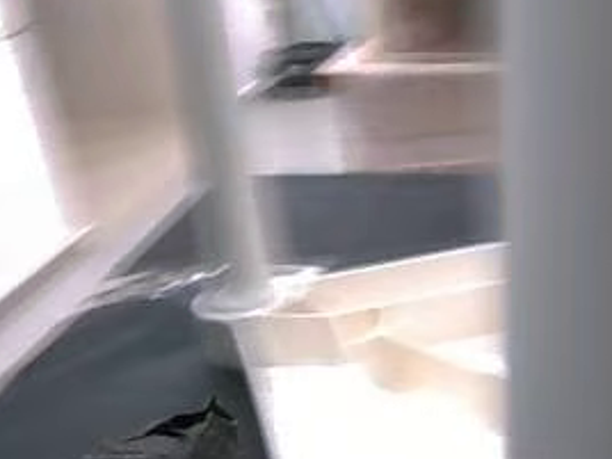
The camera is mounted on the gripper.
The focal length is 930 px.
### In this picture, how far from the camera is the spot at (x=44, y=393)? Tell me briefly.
56.8 cm, roughly.

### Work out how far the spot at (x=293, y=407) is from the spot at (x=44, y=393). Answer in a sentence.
I get 16.7 cm.

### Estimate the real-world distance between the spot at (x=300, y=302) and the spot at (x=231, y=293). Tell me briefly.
Around 5.1 cm, point to point.

